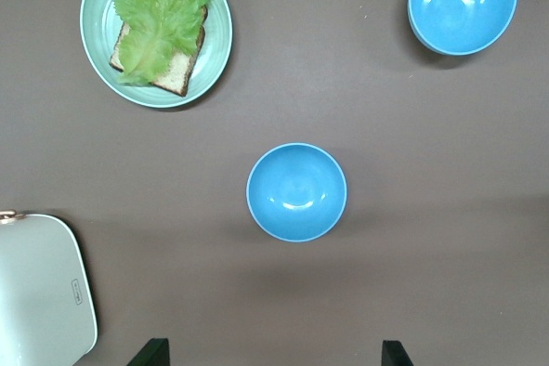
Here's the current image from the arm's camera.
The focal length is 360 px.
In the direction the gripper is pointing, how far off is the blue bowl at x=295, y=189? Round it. 36 centimetres
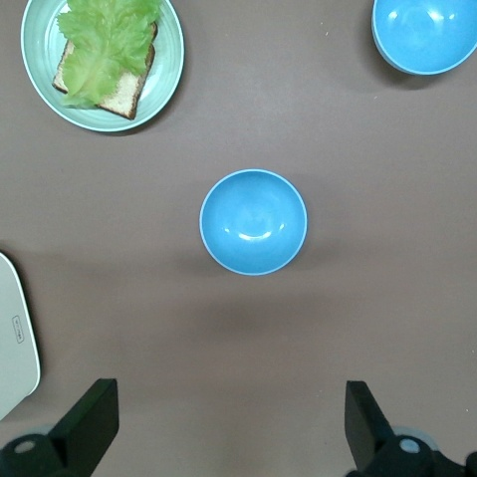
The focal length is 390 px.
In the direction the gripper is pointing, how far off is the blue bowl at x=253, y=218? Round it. 36 centimetres
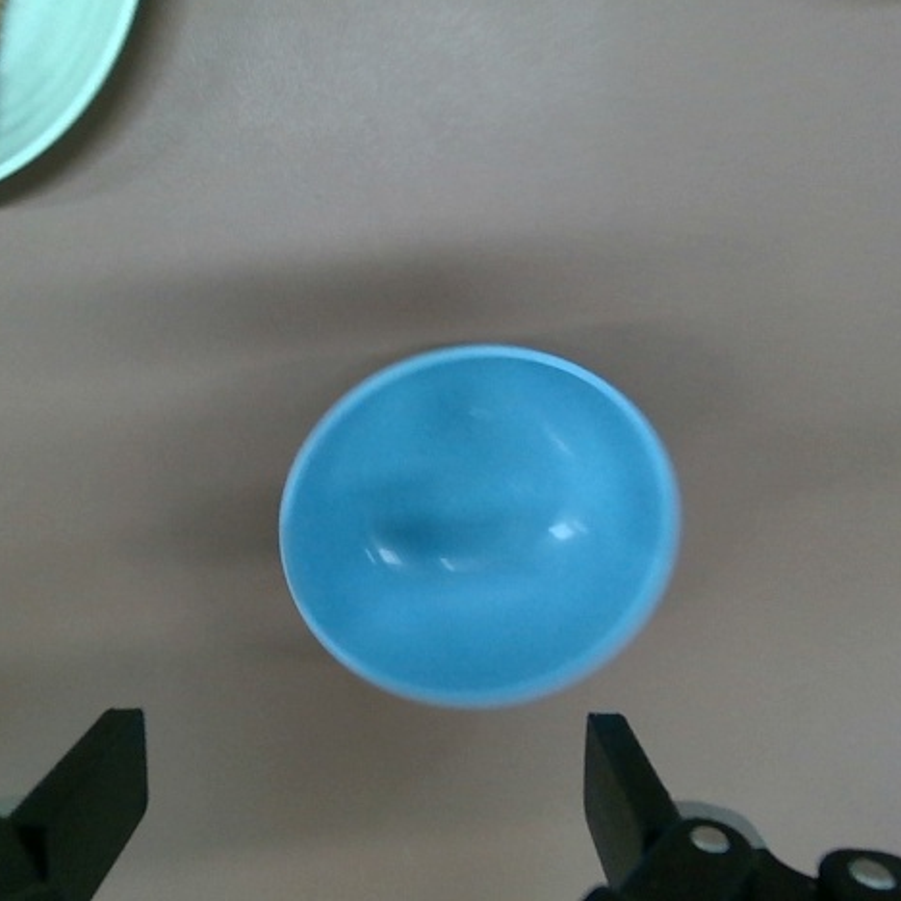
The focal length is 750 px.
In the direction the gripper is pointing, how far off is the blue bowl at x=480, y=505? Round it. 13 centimetres
